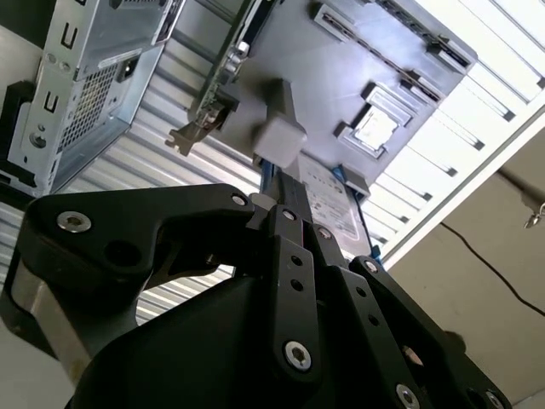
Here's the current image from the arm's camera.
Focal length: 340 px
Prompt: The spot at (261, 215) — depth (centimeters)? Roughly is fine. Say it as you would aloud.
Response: twelve centimetres

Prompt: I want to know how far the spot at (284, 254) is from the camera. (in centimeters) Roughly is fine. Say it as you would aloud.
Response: nine centimetres

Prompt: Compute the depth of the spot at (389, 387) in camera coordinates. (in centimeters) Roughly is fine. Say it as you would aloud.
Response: six centimetres

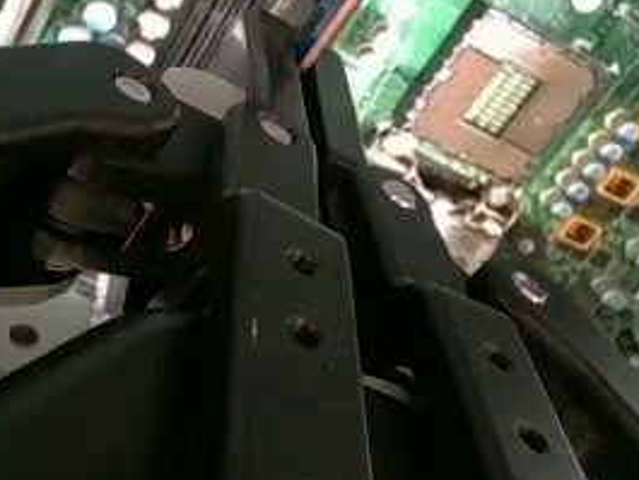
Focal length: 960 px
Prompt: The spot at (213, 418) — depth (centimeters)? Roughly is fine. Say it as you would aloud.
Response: seven centimetres

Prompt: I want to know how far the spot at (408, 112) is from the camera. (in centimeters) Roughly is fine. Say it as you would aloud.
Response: twenty-six centimetres

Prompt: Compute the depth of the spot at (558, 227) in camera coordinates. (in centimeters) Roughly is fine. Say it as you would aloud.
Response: twenty-nine centimetres

